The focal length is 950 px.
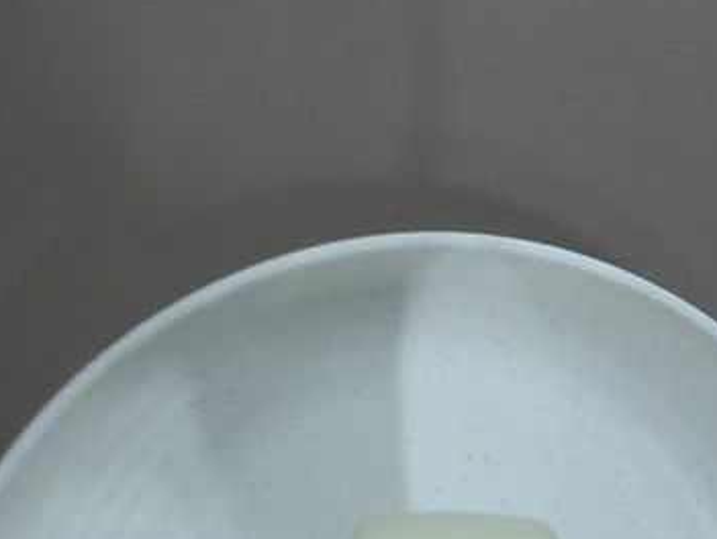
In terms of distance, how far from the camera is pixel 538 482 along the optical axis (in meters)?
0.21

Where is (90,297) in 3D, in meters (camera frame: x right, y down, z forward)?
(-0.059, 0.006, 0.211)

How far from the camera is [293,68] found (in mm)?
211

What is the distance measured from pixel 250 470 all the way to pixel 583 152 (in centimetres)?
10.3

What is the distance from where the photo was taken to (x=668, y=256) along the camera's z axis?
0.22 metres

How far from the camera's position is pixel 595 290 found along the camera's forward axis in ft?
0.65

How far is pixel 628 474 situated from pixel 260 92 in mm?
118

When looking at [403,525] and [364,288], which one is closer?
[403,525]

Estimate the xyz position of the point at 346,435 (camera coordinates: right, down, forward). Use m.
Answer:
(-0.003, 0.036, 0.212)

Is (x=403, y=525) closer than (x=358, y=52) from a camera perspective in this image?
Yes

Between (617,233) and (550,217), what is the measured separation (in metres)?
0.02

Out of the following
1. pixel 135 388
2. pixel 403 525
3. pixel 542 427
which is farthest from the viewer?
pixel 542 427

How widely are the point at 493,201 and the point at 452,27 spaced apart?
41 mm

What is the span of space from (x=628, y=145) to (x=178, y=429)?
0.12 meters

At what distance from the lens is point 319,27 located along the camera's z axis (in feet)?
0.69

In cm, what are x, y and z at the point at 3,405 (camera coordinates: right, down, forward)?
(-7.7, 2.9, 21.1)

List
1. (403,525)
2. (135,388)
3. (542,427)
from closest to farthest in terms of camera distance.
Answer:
(403,525)
(135,388)
(542,427)

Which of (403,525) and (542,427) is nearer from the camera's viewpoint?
(403,525)

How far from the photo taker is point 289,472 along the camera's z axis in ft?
0.69

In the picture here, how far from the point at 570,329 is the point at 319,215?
0.06m

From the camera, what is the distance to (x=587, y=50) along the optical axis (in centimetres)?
21.4

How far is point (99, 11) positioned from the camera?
208 mm

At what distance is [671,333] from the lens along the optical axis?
198 millimetres
